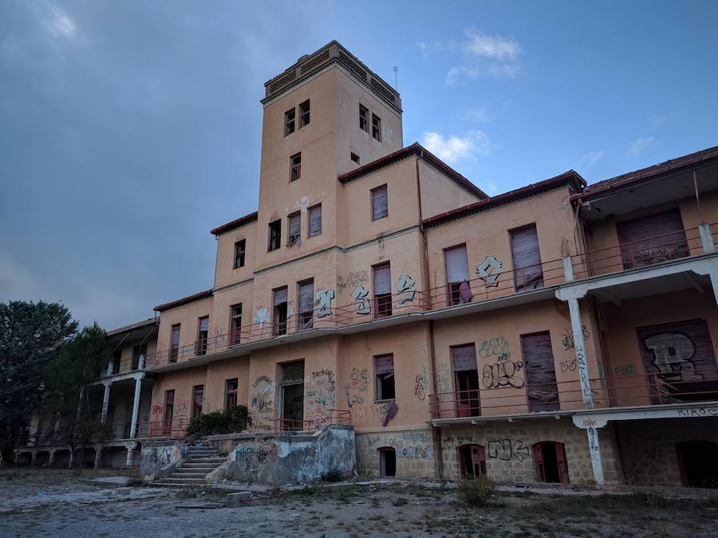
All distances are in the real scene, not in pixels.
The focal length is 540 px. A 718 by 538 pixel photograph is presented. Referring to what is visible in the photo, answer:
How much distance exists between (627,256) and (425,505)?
1048 centimetres

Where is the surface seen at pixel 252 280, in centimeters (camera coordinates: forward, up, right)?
(2612, -58, -520)

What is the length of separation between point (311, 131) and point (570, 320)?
575 inches

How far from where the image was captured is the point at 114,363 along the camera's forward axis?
35.5 meters

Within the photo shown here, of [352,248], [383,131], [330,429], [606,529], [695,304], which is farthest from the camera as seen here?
[383,131]

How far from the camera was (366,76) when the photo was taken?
2666cm

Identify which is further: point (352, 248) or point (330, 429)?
point (352, 248)

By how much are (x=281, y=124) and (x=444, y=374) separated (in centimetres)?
1515

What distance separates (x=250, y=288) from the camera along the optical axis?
2605 centimetres

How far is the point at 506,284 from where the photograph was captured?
58.3ft

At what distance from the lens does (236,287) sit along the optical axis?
26.8m

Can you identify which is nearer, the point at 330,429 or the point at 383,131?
the point at 330,429

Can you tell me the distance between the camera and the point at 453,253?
64.1 feet

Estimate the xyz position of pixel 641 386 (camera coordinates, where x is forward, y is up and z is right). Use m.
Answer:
(15.00, -3.29, 7.90)

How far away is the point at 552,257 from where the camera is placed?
1686 cm

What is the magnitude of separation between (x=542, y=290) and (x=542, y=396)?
127 inches

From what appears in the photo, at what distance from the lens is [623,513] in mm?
9594

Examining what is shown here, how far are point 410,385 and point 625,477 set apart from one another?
23.1 feet

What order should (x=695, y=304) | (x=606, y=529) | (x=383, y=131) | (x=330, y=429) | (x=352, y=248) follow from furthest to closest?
(x=383, y=131)
(x=352, y=248)
(x=330, y=429)
(x=695, y=304)
(x=606, y=529)

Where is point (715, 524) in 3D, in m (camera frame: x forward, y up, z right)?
(8.62, -4.11, 5.73)

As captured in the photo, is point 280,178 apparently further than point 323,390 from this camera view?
Yes

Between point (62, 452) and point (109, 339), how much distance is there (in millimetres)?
6998

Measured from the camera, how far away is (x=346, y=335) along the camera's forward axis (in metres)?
21.3
